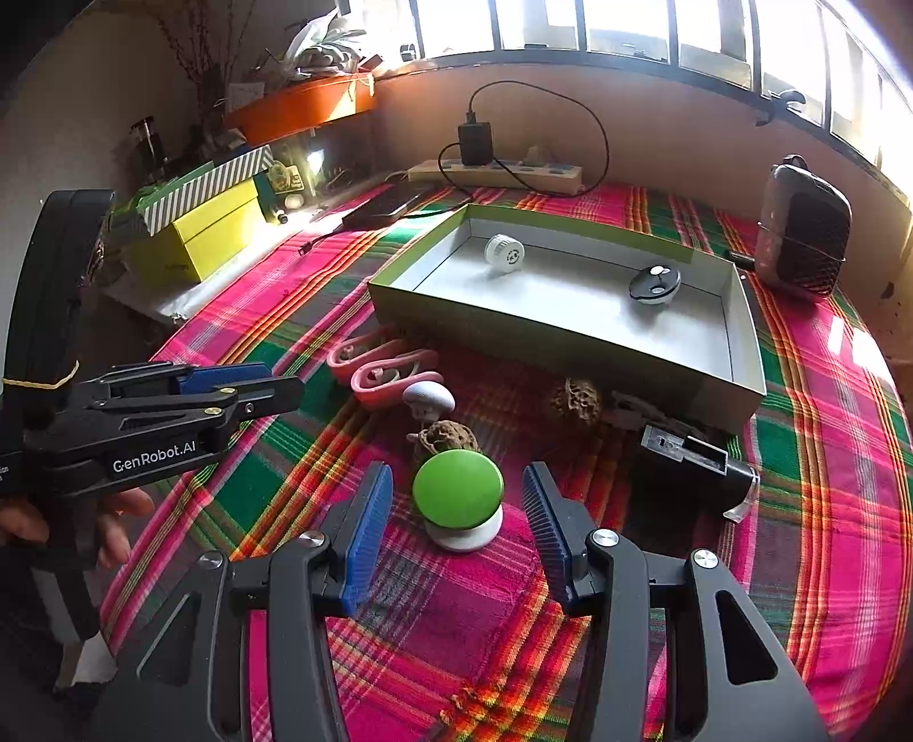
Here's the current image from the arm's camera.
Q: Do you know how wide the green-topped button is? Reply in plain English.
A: About 3.3 cm across.
